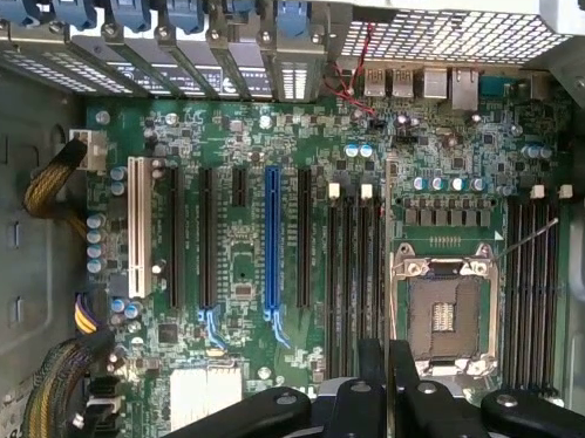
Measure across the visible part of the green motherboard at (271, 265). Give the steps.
Physical size: about 26.9 cm
Edge pixels: (91, 275), (499, 253)
Apparent size = sqrt((499 - 91)^2 + (275 - 253)^2) = 409 px
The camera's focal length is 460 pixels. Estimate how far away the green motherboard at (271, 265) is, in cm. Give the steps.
Distance from the camera = focal length * physical size / apparent size = 460 * 26.9 / 409 = 30.3 cm
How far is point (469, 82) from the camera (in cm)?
28.1
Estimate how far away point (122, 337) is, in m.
0.29
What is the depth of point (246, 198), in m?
0.29
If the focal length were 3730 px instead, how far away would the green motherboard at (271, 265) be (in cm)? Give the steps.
Distance from the camera = focal length * physical size / apparent size = 3730 * 26.9 / 409 = 245.3 cm
